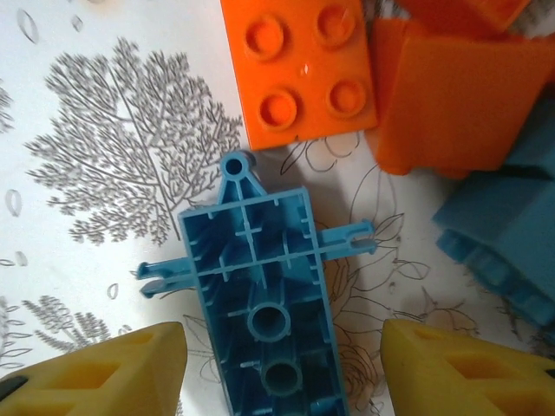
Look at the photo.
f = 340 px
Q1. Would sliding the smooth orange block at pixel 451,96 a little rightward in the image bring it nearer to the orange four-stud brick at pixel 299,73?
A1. No.

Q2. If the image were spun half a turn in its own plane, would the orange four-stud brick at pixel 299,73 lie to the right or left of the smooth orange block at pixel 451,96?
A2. Right.

